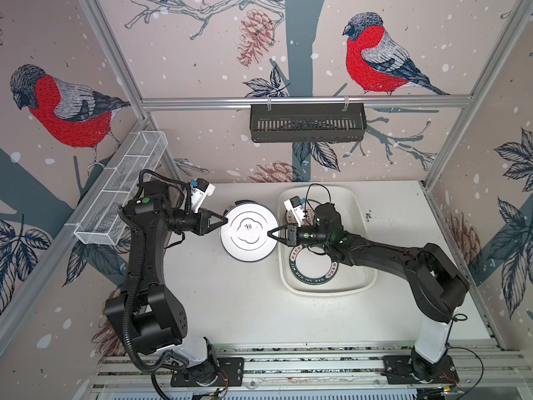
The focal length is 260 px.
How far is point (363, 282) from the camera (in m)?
0.92
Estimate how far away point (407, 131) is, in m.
1.07
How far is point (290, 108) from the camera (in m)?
0.94
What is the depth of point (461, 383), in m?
0.72
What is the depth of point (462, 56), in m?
0.85
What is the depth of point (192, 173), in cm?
123.5
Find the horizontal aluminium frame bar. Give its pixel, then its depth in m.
(149, 103), 0.941 m
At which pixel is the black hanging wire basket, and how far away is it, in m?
(269, 124), 0.955 m
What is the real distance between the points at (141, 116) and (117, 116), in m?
0.12
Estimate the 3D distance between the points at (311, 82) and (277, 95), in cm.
13.2
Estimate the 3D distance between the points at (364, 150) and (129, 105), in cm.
93.5
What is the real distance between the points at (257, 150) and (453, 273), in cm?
86.2
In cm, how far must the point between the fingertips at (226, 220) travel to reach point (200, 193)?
11.4
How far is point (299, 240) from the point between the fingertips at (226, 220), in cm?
22.4
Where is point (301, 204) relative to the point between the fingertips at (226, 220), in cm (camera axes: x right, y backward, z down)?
22.4, -0.7, -4.6
